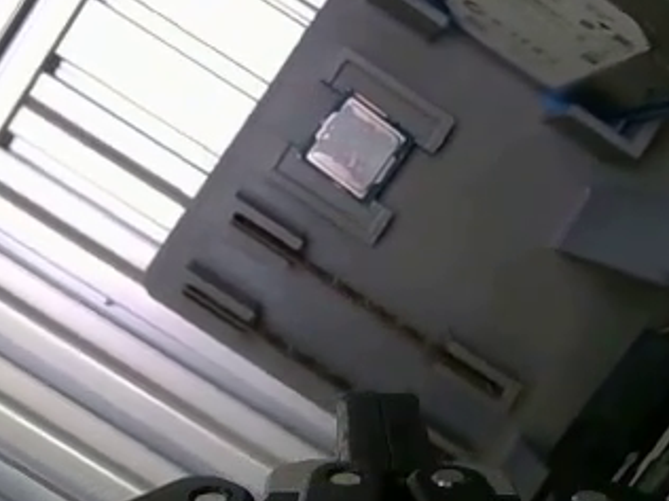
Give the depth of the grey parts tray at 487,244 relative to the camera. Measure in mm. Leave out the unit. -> 370
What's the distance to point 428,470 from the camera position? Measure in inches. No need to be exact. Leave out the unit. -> 5
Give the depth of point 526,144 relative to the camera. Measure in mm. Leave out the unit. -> 366
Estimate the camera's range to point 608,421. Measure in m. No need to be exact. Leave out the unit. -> 0.33
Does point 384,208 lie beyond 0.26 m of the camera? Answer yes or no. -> yes
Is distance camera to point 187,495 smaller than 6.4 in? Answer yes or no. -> yes
